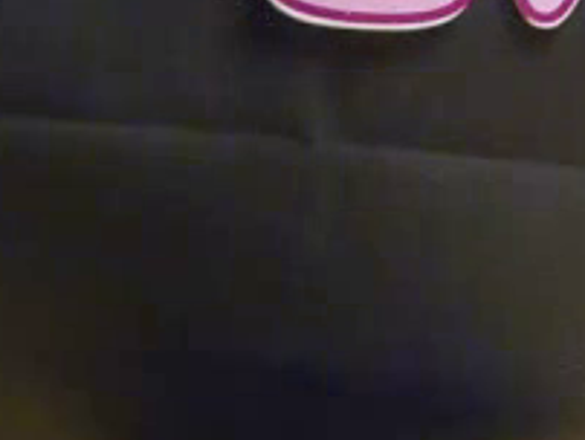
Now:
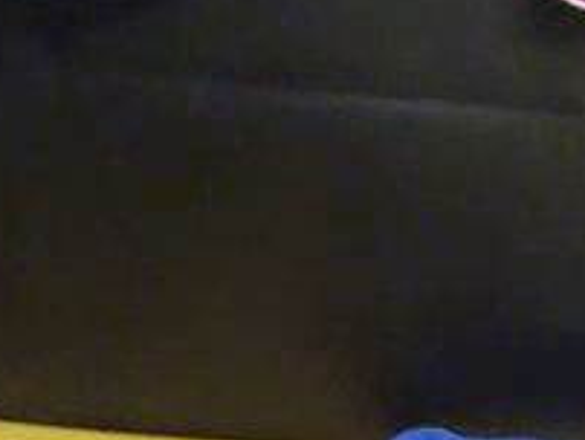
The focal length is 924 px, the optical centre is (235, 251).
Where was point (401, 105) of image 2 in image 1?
[105, 129]
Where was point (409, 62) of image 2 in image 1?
[113, 82]
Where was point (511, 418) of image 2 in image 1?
out of view
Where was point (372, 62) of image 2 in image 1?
[73, 82]
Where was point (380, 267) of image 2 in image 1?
[93, 301]
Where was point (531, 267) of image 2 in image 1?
[256, 299]
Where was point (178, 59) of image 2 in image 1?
out of view
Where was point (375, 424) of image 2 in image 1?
out of view
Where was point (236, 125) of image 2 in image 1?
out of view
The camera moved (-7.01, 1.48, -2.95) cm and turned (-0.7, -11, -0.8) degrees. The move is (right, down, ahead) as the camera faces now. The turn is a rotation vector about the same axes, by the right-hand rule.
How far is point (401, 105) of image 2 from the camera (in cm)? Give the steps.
In image 1: (105, 129)
Lens distortion: too large to triangulate
Depth ≈ 52.4 cm
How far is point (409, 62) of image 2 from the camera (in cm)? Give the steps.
In image 1: (113, 82)
Lens distortion: too large to triangulate
Depth ≈ 51.4 cm
